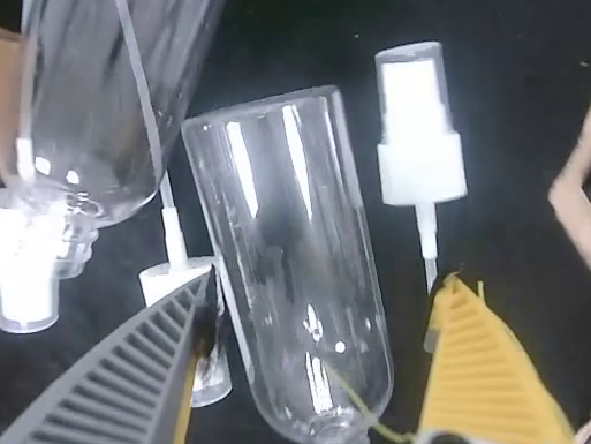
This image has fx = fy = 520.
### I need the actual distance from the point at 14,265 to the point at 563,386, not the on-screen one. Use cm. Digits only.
17.8

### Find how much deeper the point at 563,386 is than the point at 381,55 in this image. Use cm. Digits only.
2.3

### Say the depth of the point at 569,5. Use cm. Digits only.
15.6

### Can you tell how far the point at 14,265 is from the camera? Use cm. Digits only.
15.2

